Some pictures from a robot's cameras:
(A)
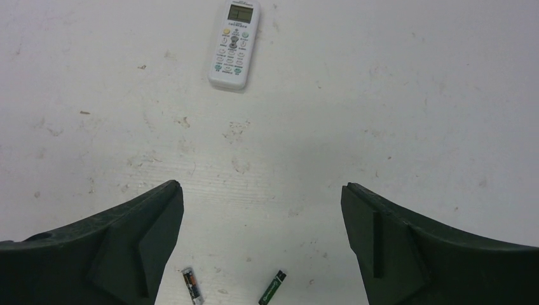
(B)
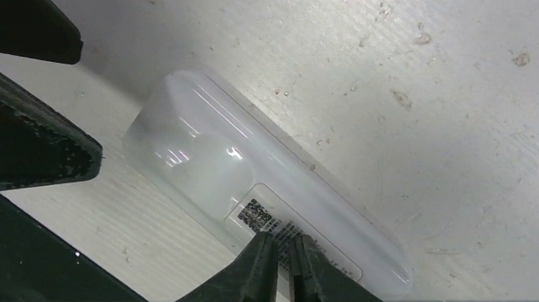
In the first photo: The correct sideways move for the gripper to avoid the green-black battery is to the left.
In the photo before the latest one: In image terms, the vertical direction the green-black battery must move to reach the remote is up.
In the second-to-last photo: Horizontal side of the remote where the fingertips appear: right
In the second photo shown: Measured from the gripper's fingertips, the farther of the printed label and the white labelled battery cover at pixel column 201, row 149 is the white labelled battery cover.
